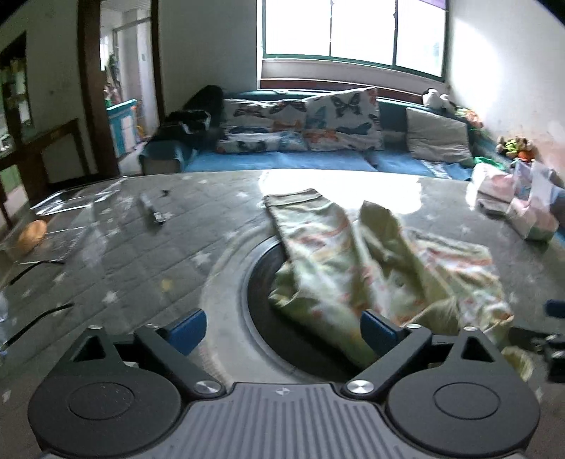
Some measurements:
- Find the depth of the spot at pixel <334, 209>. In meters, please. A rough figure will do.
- Roughly 0.39 m from the viewpoint.
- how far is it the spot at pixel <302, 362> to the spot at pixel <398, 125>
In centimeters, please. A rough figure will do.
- Estimated: 205 cm.
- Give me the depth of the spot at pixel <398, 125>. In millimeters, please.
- 1743 mm or so.
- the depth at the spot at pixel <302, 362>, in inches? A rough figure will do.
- Approximately 9 in.
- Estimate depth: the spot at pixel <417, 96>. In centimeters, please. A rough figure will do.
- It's roughly 190 cm from the lens.
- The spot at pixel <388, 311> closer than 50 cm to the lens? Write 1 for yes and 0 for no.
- 1
